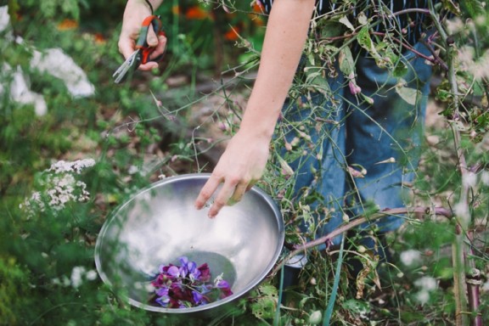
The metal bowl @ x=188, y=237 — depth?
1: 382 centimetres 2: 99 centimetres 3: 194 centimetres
3
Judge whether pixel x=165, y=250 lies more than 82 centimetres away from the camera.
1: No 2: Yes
2
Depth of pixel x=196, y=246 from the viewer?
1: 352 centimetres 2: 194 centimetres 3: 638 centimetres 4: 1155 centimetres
2
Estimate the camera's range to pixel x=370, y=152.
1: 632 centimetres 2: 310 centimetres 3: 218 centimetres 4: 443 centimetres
3
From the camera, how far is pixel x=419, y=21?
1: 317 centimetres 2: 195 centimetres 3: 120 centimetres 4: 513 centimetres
2
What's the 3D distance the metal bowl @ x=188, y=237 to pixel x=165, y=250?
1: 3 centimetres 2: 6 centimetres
2
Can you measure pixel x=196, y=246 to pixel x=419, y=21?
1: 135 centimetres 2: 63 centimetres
2
